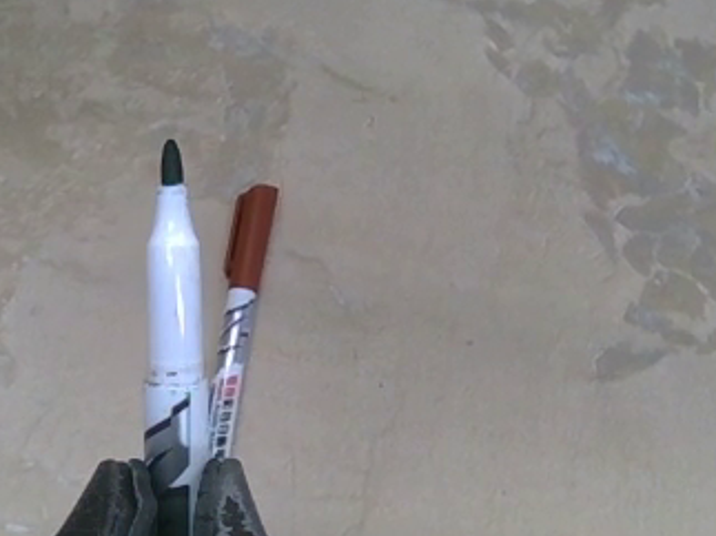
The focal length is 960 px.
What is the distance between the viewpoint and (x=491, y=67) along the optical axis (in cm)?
41.6

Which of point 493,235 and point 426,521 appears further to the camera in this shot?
point 493,235

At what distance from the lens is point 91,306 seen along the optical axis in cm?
32.9

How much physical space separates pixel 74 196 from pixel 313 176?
0.092 m

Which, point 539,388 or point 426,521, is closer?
point 426,521

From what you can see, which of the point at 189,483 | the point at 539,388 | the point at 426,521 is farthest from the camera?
the point at 539,388

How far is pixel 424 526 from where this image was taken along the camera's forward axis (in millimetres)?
342

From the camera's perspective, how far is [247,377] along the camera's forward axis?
0.339m

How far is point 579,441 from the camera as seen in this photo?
372 millimetres

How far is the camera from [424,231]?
1.249 feet

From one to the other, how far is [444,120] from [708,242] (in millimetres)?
123

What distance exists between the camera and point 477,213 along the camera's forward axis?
391 mm

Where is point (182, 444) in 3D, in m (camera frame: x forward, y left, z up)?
(0.136, 0.026, -0.026)

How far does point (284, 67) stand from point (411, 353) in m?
0.124

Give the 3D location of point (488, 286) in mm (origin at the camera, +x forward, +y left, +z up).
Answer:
(382, -49, -8)

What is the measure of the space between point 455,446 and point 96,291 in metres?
0.142

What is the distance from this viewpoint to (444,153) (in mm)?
395

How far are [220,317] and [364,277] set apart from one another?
59 mm

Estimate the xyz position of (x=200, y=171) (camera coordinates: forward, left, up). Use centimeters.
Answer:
(35.9, 6.0, 3.6)

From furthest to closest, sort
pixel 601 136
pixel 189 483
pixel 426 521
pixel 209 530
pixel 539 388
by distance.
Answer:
pixel 601 136
pixel 539 388
pixel 426 521
pixel 189 483
pixel 209 530

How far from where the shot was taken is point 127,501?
4.48 inches

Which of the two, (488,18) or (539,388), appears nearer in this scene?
(539,388)

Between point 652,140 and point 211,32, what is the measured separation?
193 mm
